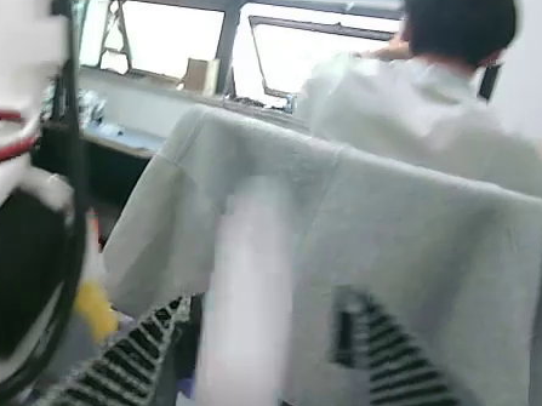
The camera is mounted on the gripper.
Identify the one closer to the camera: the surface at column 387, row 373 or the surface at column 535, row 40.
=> the surface at column 387, row 373
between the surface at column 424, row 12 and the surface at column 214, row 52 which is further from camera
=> the surface at column 214, row 52
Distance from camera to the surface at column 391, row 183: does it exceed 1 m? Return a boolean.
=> false
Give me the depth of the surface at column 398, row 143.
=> 0.659 m
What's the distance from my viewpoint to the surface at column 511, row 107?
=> 1.571 m
